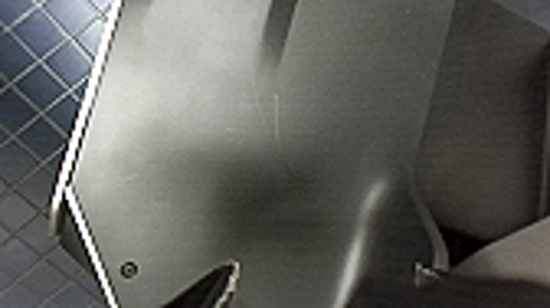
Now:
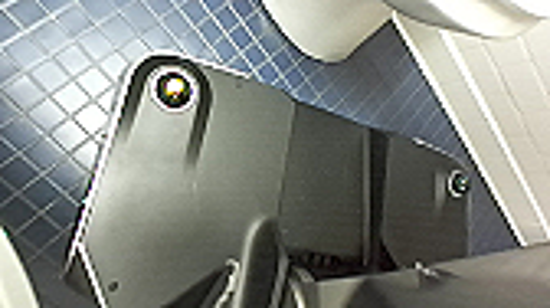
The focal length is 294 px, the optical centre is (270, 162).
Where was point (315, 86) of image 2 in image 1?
out of view
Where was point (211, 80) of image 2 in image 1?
out of view
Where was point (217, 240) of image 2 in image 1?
[309, 204]
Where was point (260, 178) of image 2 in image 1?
[390, 98]
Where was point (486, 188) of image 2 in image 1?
out of view
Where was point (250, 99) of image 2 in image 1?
out of view
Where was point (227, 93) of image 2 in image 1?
out of view
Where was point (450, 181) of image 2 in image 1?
out of view
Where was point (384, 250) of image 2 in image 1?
out of view
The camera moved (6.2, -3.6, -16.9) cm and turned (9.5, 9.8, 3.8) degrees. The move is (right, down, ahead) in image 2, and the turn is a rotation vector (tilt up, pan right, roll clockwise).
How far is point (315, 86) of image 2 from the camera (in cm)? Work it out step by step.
Same point in image 1: out of view, so can't triangulate
Depth by eye ≈ 78.0 cm
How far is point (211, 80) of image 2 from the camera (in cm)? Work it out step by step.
Same point in image 1: out of view, so can't triangulate
Depth by eye ≈ 39.0 cm
